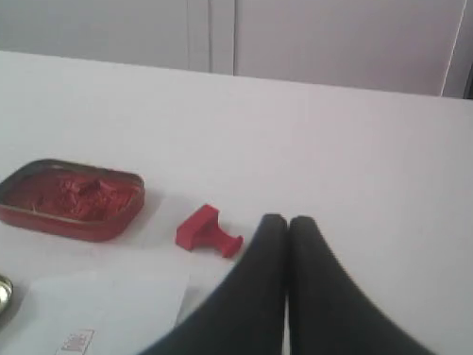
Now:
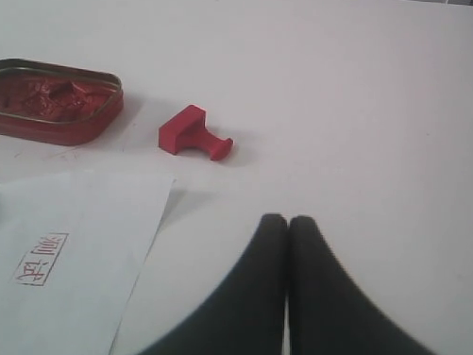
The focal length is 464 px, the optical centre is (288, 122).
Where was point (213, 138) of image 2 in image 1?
[226, 236]
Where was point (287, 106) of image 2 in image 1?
[293, 201]
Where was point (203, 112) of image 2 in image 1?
[217, 212]
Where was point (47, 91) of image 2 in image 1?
[77, 188]
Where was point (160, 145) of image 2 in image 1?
[176, 242]
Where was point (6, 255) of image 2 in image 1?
[38, 352]
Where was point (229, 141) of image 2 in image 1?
[240, 238]
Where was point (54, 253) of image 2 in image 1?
[81, 350]
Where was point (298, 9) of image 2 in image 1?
[304, 103]
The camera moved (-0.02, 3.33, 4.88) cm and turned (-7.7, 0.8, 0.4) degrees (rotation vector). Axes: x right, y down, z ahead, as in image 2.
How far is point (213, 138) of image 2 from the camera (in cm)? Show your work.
Same point in image 1: (226, 236)
Lens distortion: small
Without the rotation = (226, 236) rotated by (7.7, -0.8, -0.4) degrees = (221, 172)
Shift in y = 172 - 138 = 34 px
Pixels from centre = 172 - 122 = 50 px
Depth = (focal length * move down - pixels from centre * move ahead) / shift = (464 * 3.33 - 50 * 4.88) / 34 = (1545.12 - 244) / 34 = 1301.12 / 34 = 38.3 cm
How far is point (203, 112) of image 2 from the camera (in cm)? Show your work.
Same point in image 1: (217, 212)
Lens distortion: small
Without the rotation = (217, 212) rotated by (7.7, -0.8, -0.4) degrees = (212, 149)
Shift in y = 149 - 112 = 37 px
Pixels from centre = 149 - 122 = 27 px
Depth = (focal length * move down - pixels from centre * move ahead) / shift = (464 * 3.33 - 27 * 4.88) / 37 = (1545.12 - 131.76) / 37 = 1413.36 / 37 = 38.2 cm
